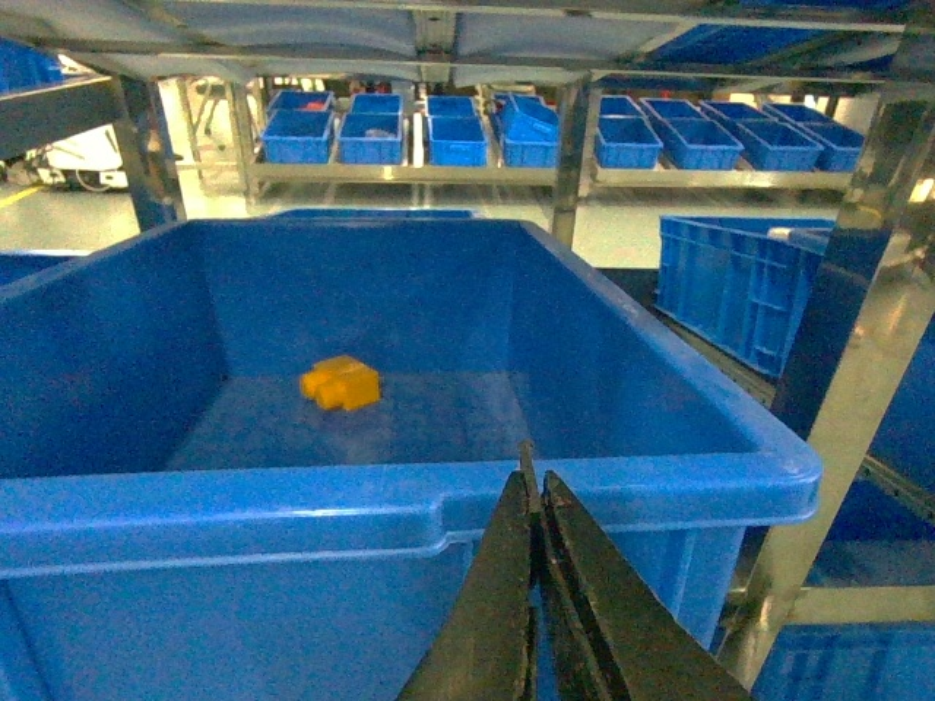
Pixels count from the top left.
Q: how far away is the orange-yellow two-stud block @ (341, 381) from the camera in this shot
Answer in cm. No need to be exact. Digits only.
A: 57
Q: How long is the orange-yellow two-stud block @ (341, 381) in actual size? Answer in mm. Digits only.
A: 78
